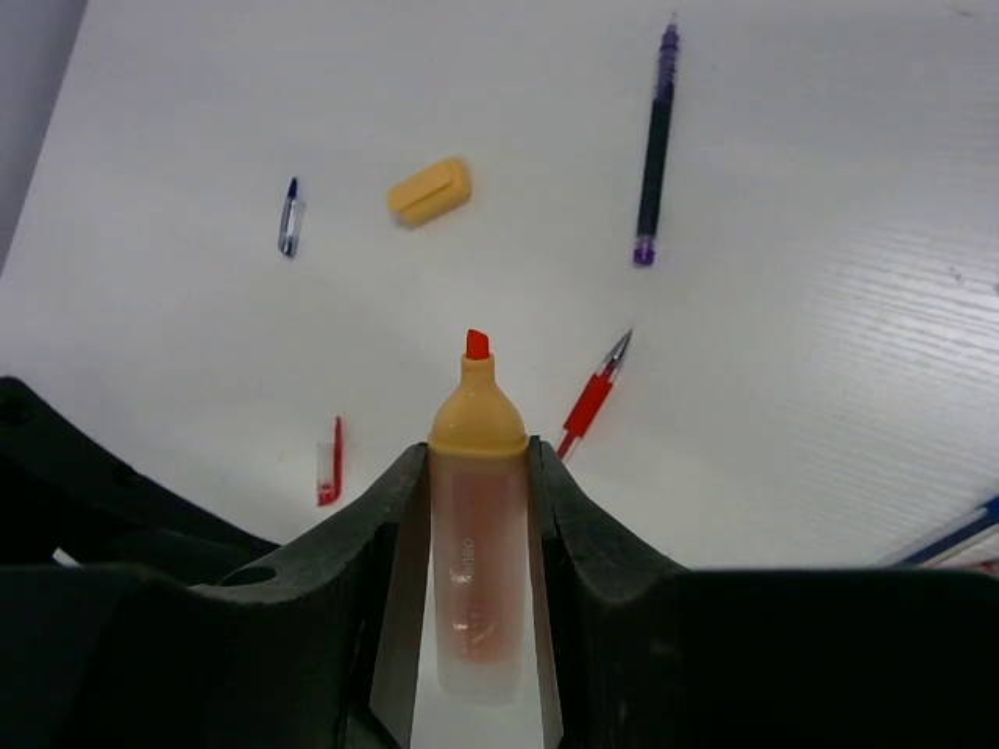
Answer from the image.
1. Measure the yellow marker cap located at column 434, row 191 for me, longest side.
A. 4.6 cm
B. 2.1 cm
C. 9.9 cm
A. 4.6 cm
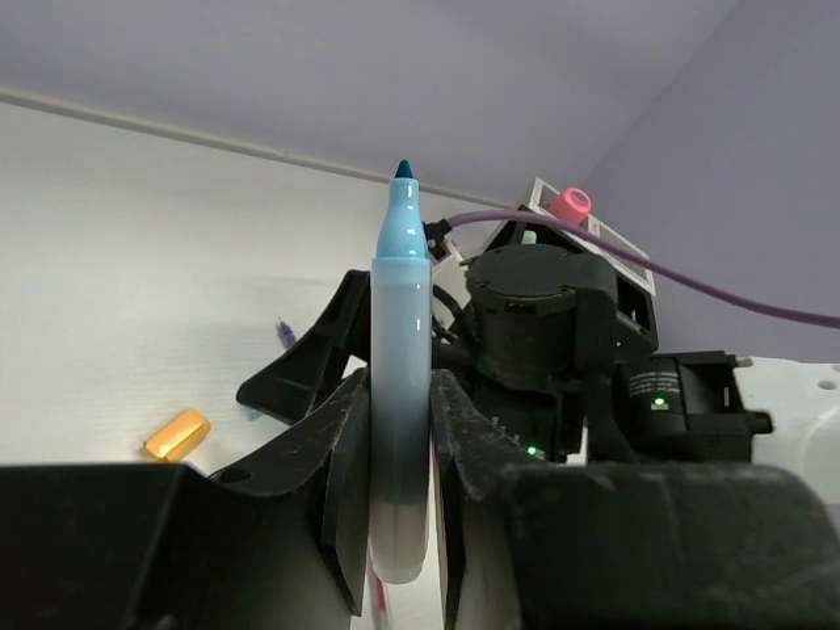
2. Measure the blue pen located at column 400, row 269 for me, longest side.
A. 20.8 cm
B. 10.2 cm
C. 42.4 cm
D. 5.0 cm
B. 10.2 cm
